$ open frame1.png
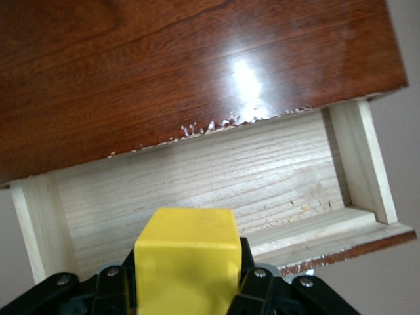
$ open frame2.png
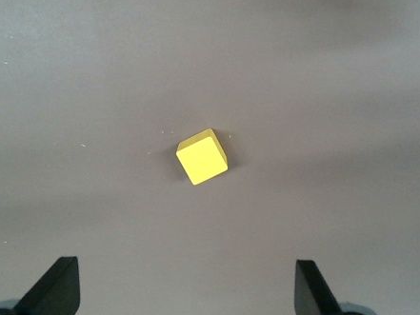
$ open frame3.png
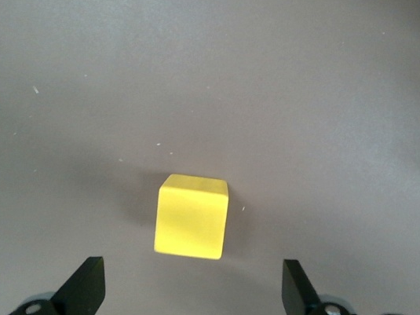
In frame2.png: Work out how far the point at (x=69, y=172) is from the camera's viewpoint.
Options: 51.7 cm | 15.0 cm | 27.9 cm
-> 51.7 cm
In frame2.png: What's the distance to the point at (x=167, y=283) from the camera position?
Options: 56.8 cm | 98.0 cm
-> 56.8 cm
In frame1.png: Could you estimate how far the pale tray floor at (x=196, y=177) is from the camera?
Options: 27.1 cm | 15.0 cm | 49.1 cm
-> 27.1 cm
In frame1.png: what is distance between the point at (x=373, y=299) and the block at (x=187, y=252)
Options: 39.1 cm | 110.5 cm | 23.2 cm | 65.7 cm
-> 39.1 cm
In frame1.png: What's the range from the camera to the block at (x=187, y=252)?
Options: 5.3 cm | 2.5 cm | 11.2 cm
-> 11.2 cm
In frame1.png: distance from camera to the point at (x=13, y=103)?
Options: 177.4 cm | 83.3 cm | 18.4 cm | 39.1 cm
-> 18.4 cm
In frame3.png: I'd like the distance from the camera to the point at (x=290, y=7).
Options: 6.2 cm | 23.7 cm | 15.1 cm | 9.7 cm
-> 23.7 cm
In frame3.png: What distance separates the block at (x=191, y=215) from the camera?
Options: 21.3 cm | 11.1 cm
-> 21.3 cm
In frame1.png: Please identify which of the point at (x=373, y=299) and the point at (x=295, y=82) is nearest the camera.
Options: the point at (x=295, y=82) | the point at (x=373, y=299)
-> the point at (x=295, y=82)
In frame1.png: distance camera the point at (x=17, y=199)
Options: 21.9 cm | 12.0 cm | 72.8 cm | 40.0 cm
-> 21.9 cm
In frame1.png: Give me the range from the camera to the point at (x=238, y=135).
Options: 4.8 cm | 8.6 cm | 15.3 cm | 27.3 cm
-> 27.3 cm
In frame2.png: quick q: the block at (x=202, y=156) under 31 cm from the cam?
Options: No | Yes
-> No
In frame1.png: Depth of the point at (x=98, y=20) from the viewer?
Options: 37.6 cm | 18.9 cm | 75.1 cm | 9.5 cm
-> 18.9 cm
